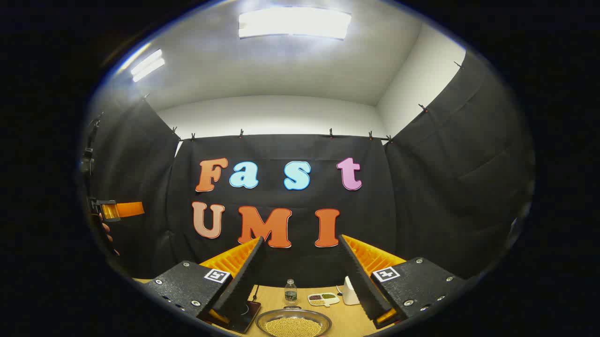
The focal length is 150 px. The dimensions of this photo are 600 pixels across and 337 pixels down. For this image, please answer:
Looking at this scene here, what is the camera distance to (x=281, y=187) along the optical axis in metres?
0.927

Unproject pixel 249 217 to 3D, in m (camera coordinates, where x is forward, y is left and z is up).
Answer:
(0.862, 0.283, -0.230)

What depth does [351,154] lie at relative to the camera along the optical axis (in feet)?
3.337

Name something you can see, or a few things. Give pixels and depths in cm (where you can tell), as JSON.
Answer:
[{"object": "shallow round metal pot", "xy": [293, 323]}, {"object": "small clear plastic bottle", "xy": [291, 291]}, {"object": "little white divided dish", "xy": [324, 298], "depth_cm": 57.9}]

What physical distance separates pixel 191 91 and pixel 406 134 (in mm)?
2831

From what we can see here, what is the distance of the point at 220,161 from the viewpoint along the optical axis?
97.7 cm

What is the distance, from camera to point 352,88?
1784mm

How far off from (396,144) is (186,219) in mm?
1675

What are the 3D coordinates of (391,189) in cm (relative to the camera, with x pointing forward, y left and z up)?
(94.6, -66.2, -4.9)

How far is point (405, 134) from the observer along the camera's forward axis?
88.1 centimetres

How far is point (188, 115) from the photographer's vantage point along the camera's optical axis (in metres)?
1.637

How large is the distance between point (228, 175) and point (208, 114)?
61.57 inches

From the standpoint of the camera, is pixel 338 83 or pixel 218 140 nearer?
pixel 218 140

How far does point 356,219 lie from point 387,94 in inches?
87.29

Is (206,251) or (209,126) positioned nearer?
(206,251)

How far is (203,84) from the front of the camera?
1507 mm

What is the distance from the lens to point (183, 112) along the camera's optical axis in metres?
1.604
